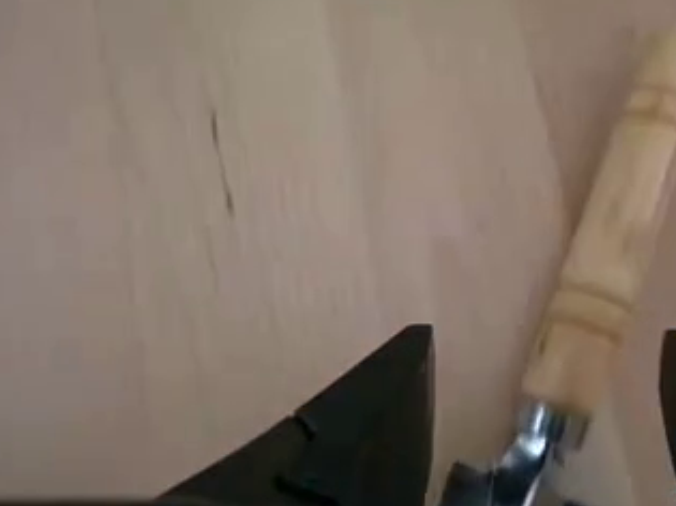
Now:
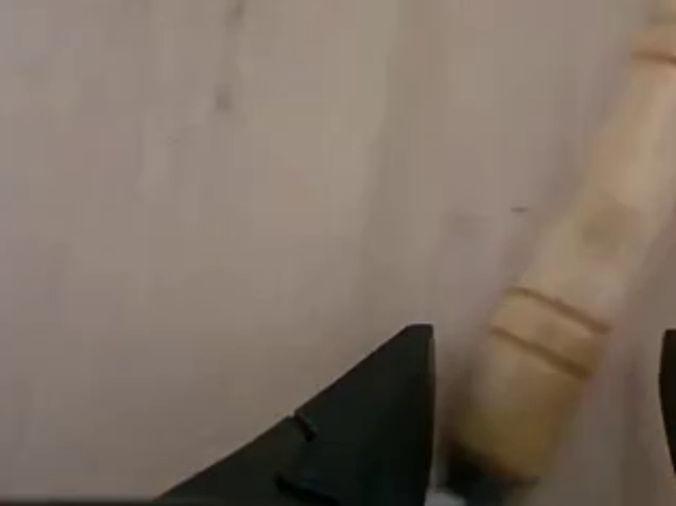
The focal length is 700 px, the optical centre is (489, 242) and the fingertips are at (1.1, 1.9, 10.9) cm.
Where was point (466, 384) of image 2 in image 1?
[532, 352]
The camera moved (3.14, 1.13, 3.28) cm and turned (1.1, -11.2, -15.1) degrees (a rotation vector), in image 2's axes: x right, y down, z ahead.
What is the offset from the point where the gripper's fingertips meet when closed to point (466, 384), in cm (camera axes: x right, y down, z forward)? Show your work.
Same point in image 1: (532, 352)
Lens distortion: small
Corrected for the turn = (532, 352) rotated by (-1.1, 11.2, 15.1) degrees = (638, 395)
Shift in x = 638 - 466 = 172 px
Pixels from centre = 638 - 489 = 149 px
Depth = (focal length * move right - pixels from centre * move ahead) / shift = (700 * 3.14 - 149 * 3.28) / 172 = (2198 - 488.72) / 172 = 1709.28 / 172 = 9.9 cm
Right of the camera = (x - centre x) * depth / focal length = (466 - 489) * 9.9 / 700 = -0.3 cm
Down from the camera = (y - centre y) * depth / focal length = (384 - 242) * 9.9 / 700 = 2.0 cm
Offset = (right, down, depth) - fingertips = (-0.3, 2.0, 9.9) - (1.1, 1.9, 10.9) = (-1.4, 0.1, -1.0) cm
Between the fingers? yes
